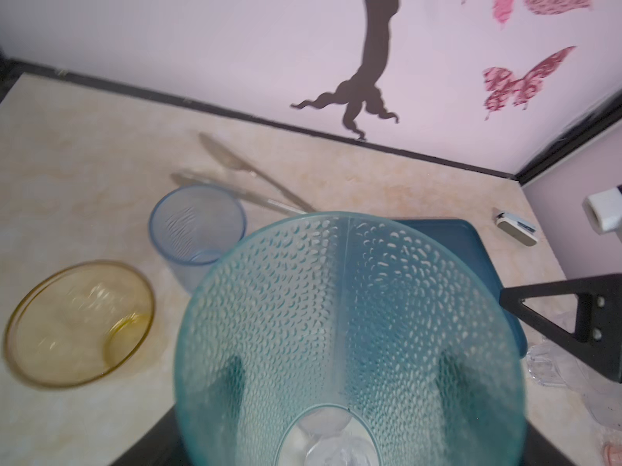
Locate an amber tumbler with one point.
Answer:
(81, 323)

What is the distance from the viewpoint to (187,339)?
0.07 m

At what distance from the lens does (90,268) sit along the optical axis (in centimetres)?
22.1

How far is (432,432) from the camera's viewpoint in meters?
0.06

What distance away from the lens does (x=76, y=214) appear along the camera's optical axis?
0.36m

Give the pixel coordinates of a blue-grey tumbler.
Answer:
(198,230)

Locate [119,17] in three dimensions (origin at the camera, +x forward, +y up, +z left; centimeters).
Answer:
(40.5, 30.0, 28.1)

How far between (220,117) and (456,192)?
55.1cm

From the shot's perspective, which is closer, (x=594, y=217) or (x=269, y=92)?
(x=594, y=217)

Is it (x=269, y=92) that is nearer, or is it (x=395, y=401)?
(x=395, y=401)

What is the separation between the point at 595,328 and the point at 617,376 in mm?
28

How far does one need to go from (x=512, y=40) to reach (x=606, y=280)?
0.50 meters

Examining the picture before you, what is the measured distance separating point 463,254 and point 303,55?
1.570ft

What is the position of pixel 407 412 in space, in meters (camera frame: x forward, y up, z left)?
(0.070, -0.045, -0.026)

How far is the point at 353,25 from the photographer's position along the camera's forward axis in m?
0.42

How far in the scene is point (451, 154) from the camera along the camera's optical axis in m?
0.67

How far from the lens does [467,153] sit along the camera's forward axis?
675 millimetres

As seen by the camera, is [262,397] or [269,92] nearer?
[262,397]

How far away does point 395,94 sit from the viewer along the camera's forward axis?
52.6 cm
